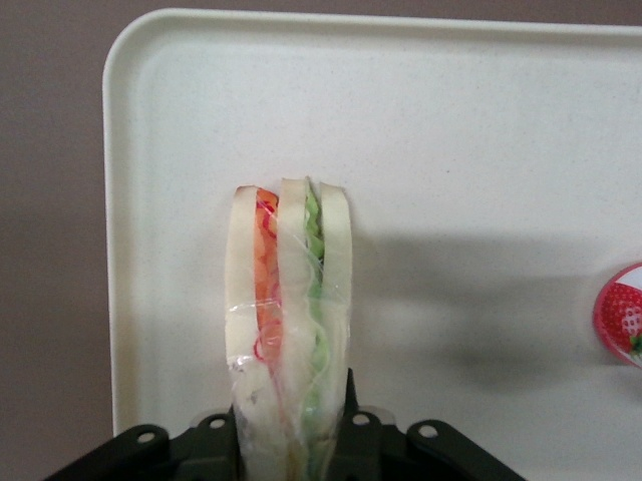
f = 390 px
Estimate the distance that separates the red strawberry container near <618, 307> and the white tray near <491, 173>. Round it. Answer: 0.08 m or so.
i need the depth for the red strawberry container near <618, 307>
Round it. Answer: The camera is 0.17 m from the red strawberry container near <618, 307>.
